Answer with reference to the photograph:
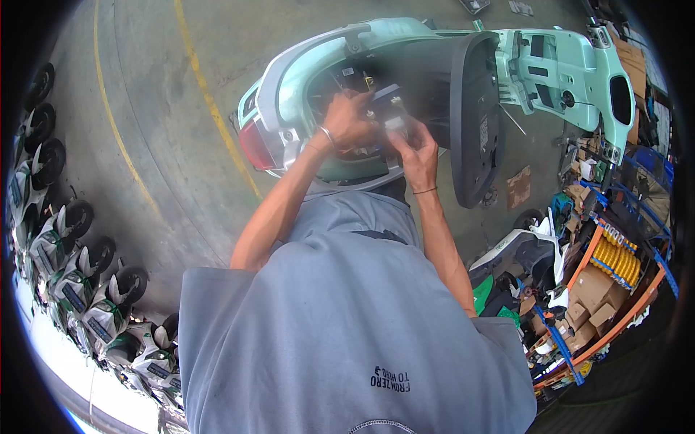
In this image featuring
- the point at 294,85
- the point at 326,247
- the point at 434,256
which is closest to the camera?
the point at 326,247

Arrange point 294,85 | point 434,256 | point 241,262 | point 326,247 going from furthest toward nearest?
point 294,85 → point 434,256 → point 241,262 → point 326,247

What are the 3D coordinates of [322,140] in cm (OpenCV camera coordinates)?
(-4.2, -12.3, 35.0)

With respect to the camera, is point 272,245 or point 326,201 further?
point 326,201

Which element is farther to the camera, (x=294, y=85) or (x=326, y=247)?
(x=294, y=85)

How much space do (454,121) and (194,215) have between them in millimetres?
1585

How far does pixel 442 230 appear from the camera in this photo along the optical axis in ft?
1.240

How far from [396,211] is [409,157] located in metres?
0.135

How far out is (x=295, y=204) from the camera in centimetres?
35.6

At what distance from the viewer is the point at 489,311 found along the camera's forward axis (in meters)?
1.188

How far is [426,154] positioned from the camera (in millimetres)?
359

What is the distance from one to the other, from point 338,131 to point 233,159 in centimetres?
106.9

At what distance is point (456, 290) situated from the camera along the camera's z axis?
36.1 cm

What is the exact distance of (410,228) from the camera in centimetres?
46.0

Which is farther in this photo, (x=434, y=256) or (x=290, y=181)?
(x=434, y=256)

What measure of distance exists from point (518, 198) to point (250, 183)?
7.802 ft

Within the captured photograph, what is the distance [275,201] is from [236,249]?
0.098 m

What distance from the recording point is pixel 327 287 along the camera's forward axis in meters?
0.216

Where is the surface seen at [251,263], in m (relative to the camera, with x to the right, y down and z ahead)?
(-0.146, 0.073, 0.310)

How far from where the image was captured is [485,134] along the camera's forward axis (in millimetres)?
250

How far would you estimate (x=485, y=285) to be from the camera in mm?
1361

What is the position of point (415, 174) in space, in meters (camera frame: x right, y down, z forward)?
(0.116, -0.071, 0.369)

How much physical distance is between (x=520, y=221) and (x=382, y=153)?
83.81 inches
